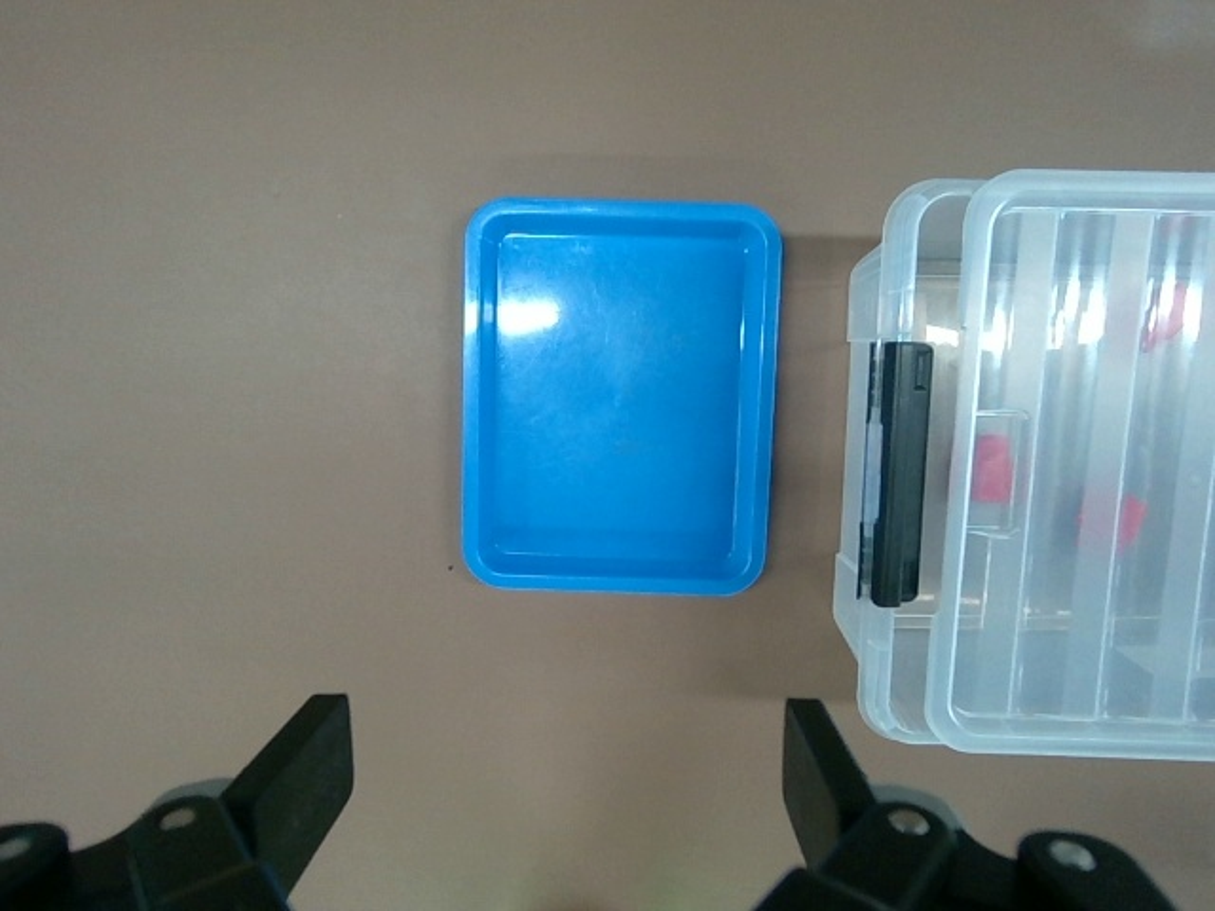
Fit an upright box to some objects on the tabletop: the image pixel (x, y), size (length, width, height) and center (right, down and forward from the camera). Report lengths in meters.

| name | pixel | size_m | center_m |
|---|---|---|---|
| blue plastic tray | [621, 355] | [0.328, 0.259, 0.027] | [0.009, -0.047, 0.640] |

